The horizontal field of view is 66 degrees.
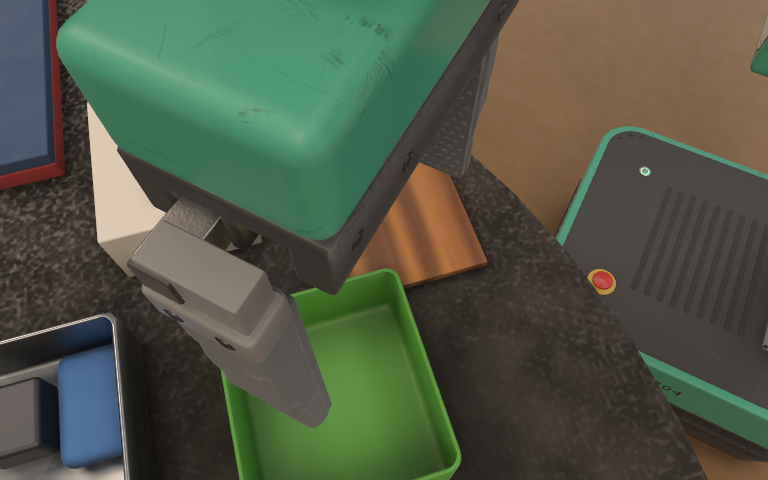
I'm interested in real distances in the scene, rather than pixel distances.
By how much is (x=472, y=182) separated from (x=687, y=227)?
0.708 metres

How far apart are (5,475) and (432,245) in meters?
0.345

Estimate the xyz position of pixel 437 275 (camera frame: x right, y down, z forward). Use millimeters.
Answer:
(42, 28, 467)

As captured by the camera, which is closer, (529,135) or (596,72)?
(529,135)

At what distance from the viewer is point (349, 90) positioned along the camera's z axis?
0.081 m

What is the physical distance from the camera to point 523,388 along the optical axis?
430mm

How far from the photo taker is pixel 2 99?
0.528 metres

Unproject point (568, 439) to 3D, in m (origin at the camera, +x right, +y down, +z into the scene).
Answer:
(0.129, 0.140, 0.413)

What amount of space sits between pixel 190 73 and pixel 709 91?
1.740 meters

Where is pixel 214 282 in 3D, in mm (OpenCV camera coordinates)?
(-31, 8, 107)

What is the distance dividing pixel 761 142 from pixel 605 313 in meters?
1.292

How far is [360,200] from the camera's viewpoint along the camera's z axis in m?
0.104

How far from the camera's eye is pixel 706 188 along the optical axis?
1.092m

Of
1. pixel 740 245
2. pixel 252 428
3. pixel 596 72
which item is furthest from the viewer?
pixel 596 72

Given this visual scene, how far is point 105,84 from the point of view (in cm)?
8.7

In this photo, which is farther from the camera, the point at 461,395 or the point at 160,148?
the point at 461,395

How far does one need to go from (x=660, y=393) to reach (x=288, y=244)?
0.405 meters

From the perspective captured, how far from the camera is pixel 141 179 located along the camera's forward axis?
0.380 ft

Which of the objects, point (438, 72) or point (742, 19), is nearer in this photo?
point (438, 72)

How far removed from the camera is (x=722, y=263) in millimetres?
1017

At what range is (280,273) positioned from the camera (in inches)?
18.79

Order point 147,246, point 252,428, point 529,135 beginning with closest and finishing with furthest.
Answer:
point 147,246
point 252,428
point 529,135

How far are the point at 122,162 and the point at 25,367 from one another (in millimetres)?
168
